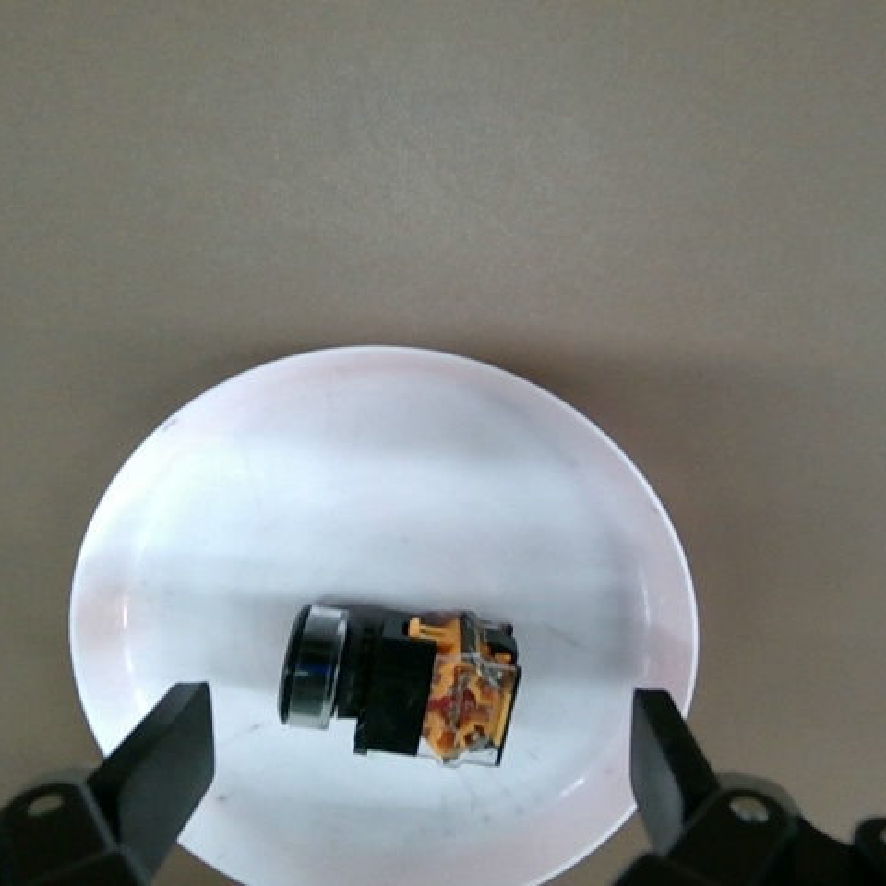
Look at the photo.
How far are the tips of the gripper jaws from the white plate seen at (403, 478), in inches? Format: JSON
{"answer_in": 2.9}
